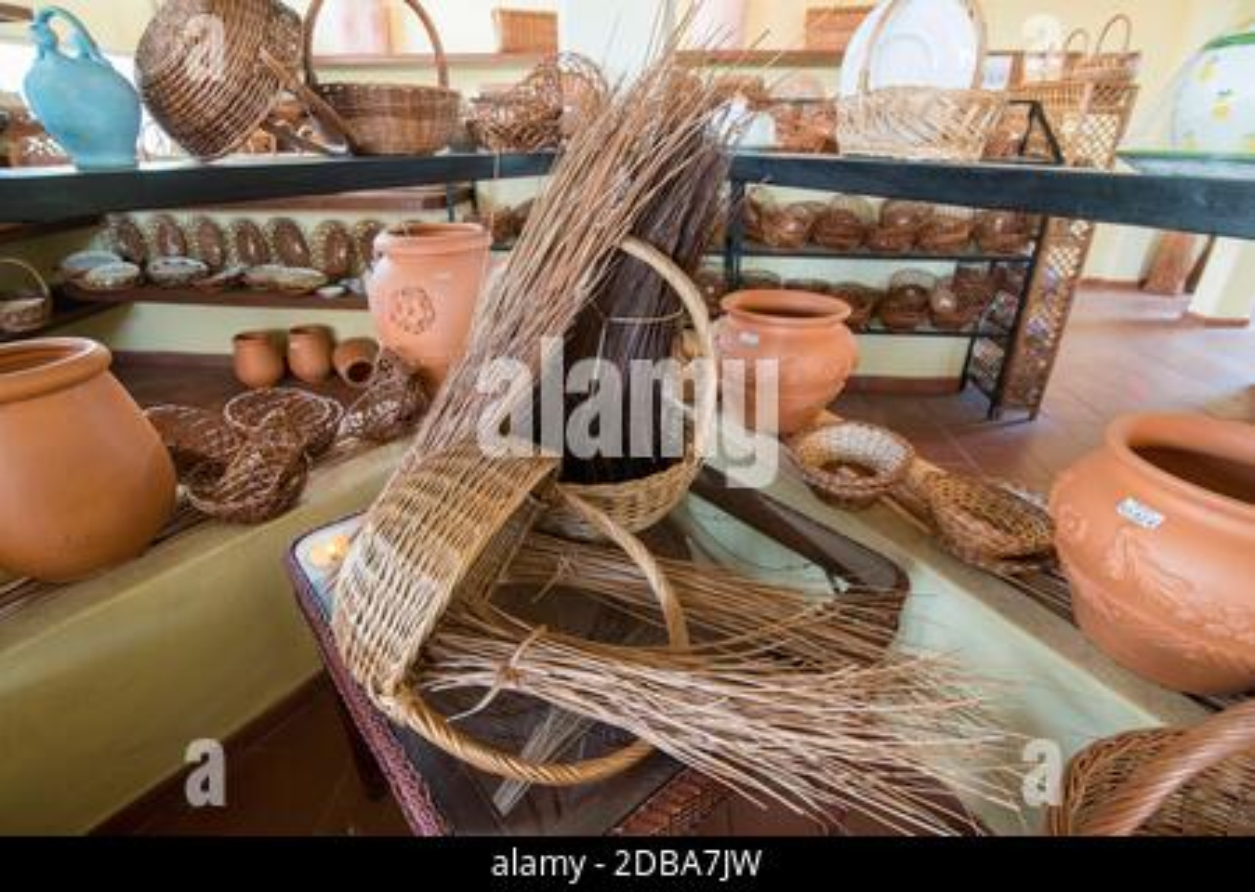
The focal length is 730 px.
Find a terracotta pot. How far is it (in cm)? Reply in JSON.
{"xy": [428, 291], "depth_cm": 155.7}
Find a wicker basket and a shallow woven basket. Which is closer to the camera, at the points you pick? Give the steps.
Wicker basket: at (681, 475), depth ≈ 103.7 cm
Shallow woven basket: at (461, 570), depth ≈ 78.0 cm
Depths: 78.0 < 103.7
Answer: shallow woven basket
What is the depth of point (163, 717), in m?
1.313
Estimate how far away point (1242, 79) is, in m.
0.807
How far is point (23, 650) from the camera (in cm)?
108.1
